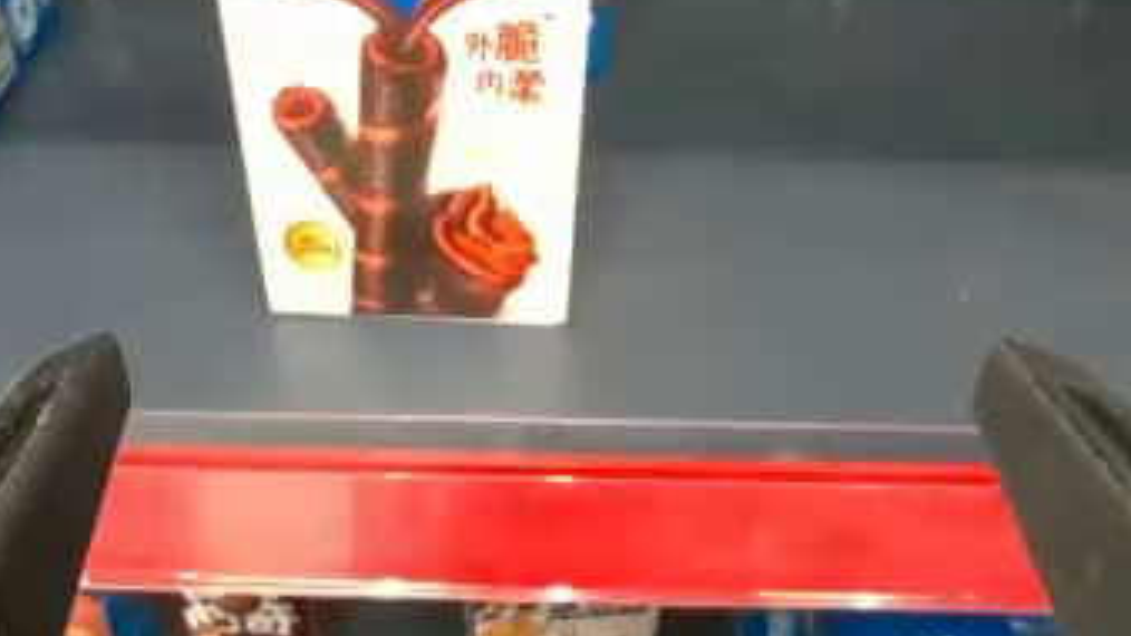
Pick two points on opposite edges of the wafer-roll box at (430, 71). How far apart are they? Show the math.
Real span ≈ 7.9 cm
Endpoints: (232, 71), (583, 71)
Span in the image = 583 − 232 = 351 px
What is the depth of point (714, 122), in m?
0.350
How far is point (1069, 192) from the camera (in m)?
0.317
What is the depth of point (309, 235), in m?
0.274
